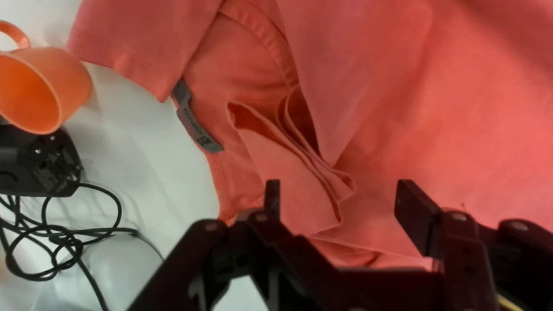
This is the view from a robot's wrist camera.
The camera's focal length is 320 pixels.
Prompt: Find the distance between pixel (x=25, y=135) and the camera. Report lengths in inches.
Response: 9.3 in

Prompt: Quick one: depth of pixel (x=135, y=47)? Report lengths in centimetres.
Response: 19.4 cm

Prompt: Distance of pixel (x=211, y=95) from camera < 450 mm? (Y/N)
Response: Y

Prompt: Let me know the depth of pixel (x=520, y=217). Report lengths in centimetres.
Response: 20.1 cm

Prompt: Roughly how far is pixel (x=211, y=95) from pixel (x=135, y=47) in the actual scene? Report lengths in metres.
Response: 0.053 m

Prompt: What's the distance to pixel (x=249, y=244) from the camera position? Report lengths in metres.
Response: 0.116 m

